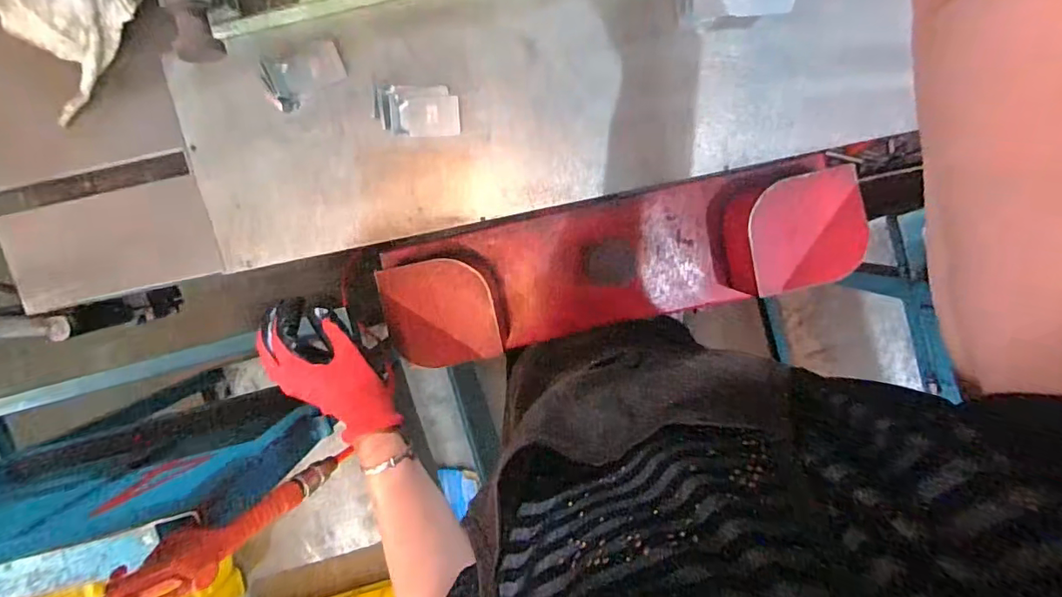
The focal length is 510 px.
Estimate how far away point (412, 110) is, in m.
0.47
